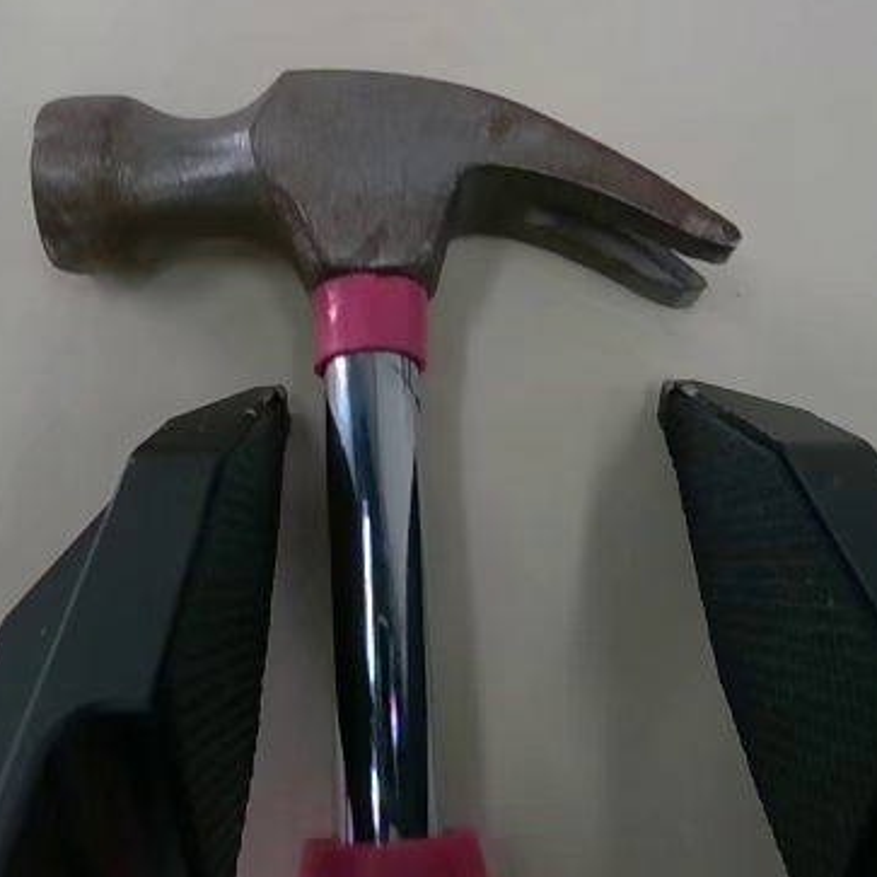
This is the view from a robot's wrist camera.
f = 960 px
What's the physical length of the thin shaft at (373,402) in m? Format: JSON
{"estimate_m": 0.043}
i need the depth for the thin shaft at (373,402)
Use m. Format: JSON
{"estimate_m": 0.093}
